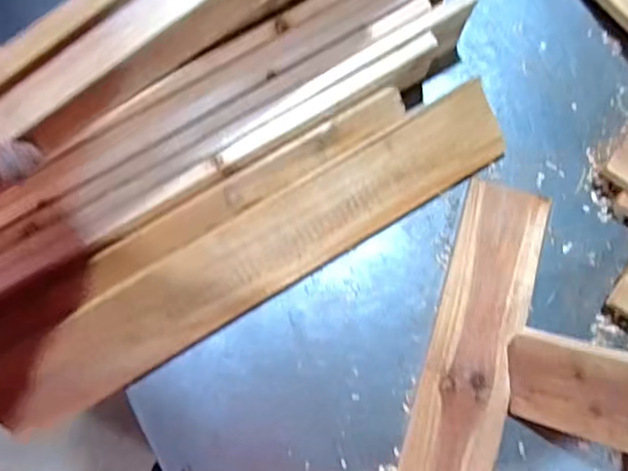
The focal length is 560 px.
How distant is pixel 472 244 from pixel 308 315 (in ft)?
0.55

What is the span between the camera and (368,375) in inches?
20.21

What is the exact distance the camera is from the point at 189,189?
47.8 centimetres

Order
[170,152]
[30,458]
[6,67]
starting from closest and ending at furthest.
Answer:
[6,67], [170,152], [30,458]

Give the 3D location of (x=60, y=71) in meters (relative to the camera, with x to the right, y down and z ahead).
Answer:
(-0.149, -0.097, 0.338)

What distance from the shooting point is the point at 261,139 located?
0.48 meters

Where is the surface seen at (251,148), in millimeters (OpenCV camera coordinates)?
(-53, -73, 481)

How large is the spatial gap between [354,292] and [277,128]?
0.548ft

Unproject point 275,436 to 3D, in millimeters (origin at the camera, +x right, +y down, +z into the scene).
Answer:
(-35, 182, 510)

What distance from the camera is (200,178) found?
47.7 centimetres

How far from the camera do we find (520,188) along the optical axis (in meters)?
0.54

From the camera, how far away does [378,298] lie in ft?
1.74

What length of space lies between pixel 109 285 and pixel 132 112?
0.15 metres

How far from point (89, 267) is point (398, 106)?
0.30 metres

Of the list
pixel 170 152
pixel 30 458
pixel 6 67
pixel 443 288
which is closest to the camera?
pixel 6 67

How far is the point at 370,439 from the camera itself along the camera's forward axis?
505 mm

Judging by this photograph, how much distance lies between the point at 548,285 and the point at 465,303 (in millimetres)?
88

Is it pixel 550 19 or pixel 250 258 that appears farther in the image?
pixel 550 19

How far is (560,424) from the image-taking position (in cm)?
46.7

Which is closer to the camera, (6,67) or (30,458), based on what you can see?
(6,67)

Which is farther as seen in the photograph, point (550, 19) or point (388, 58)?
point (550, 19)

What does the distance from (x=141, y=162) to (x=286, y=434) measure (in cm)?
27.0

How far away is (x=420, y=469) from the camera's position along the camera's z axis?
48.6 centimetres
